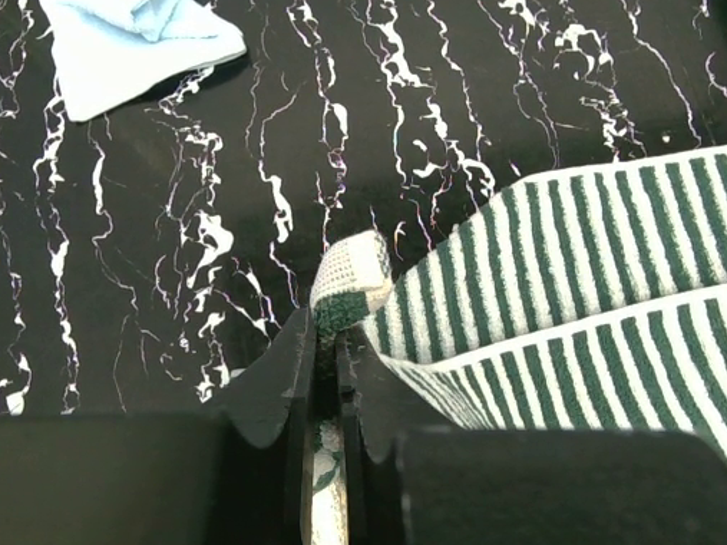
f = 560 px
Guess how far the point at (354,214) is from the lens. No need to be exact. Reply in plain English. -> The point at (354,214) sits about 16 inches away.
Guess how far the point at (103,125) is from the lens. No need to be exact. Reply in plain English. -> The point at (103,125) sits about 17 inches away.
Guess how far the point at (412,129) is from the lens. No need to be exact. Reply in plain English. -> The point at (412,129) sits about 16 inches away.
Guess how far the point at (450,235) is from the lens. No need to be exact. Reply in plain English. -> The point at (450,235) sits about 15 inches away.
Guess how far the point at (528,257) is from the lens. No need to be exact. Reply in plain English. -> The point at (528,257) sits about 15 inches away.
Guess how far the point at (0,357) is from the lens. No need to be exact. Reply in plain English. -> The point at (0,357) sits about 16 inches away.
